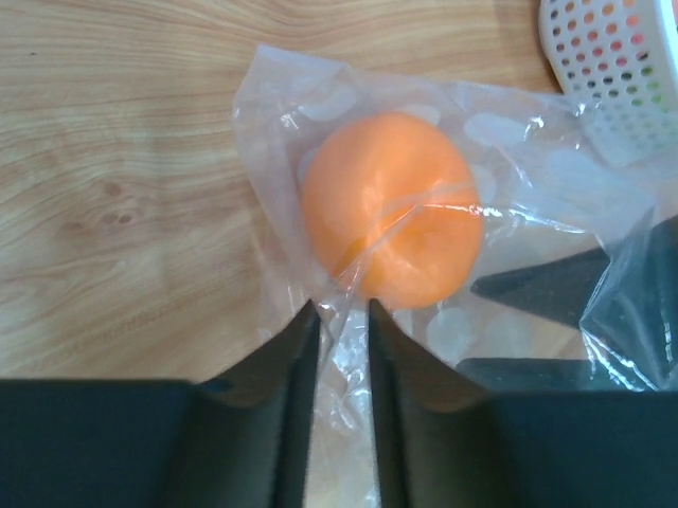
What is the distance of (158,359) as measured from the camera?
0.525 ft

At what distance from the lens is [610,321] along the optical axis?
0.21m

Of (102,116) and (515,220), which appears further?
(515,220)

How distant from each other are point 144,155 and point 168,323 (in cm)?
6.6

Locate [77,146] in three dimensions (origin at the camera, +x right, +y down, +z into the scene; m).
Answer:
(-0.095, -0.039, 0.144)

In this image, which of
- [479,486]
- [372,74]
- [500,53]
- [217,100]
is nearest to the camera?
[479,486]

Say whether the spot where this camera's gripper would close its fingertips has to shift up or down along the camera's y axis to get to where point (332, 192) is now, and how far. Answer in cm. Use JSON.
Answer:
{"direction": "up", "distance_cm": 4.5}

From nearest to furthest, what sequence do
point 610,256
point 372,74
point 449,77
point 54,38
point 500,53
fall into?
1. point 54,38
2. point 610,256
3. point 372,74
4. point 449,77
5. point 500,53

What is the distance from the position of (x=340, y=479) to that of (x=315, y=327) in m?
0.13

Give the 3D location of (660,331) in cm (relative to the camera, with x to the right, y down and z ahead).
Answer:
(14.7, 3.5, 19.1)

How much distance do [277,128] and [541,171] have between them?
0.20 metres

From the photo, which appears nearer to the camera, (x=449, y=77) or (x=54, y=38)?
(x=54, y=38)

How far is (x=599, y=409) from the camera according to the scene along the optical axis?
32 millimetres

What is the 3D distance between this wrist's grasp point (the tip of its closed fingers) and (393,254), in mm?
30

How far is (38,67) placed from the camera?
138mm

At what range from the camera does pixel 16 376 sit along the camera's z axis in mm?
135

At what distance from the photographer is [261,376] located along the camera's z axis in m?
0.08

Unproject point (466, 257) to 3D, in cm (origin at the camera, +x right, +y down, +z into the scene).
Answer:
(5.0, 0.0, 17.3)

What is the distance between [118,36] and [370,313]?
5.39 inches

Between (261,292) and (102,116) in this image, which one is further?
(261,292)

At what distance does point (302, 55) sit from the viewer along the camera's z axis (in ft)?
0.64

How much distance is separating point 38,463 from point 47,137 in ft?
0.48

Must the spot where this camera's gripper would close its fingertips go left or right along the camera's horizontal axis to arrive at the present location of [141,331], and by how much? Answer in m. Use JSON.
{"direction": "left", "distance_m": 0.077}

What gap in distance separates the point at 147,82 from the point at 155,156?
2.8cm

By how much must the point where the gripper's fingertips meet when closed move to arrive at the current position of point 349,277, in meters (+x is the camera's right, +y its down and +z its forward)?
(0.002, -0.012, 0.015)

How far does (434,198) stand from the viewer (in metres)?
0.17

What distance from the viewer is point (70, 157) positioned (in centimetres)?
14.3
